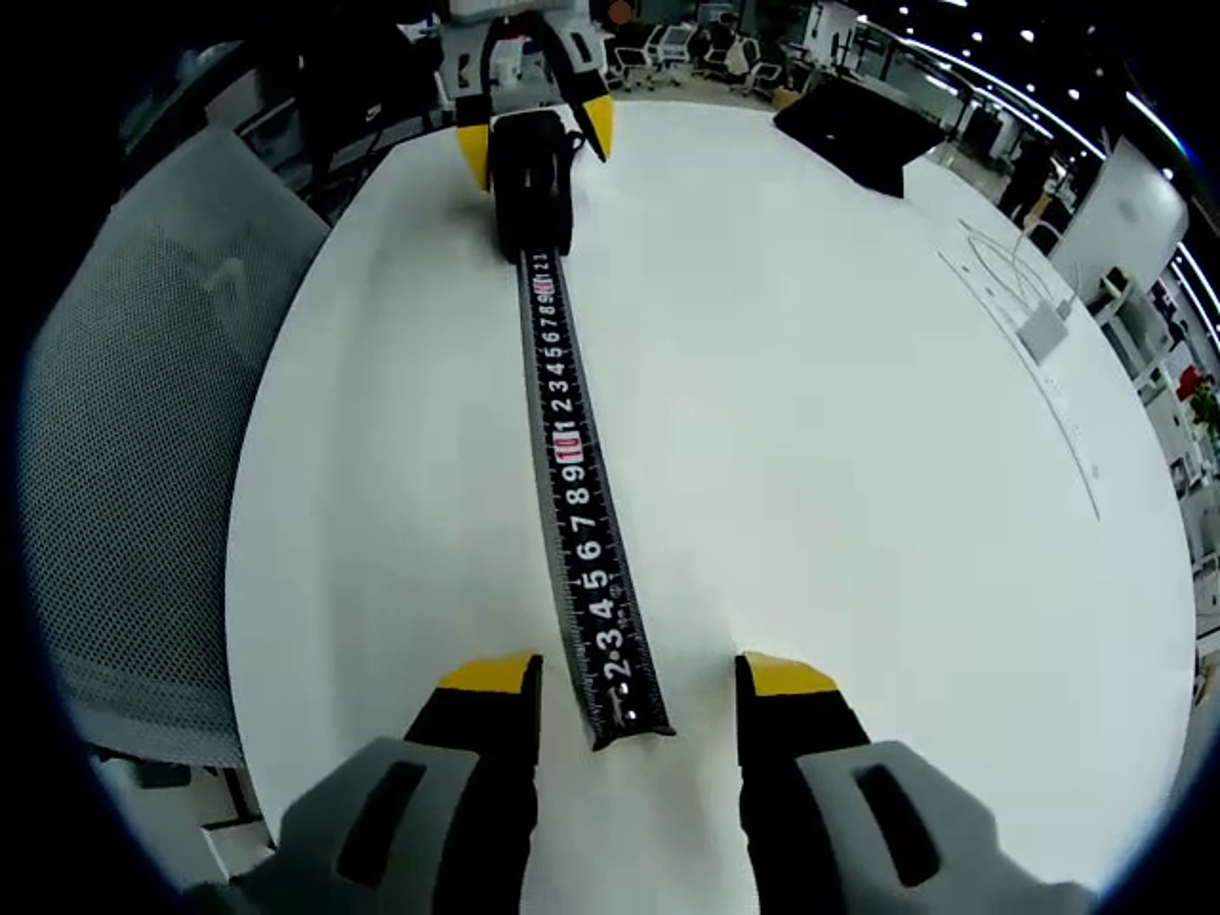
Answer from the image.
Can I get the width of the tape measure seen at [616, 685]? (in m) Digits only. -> 0.026
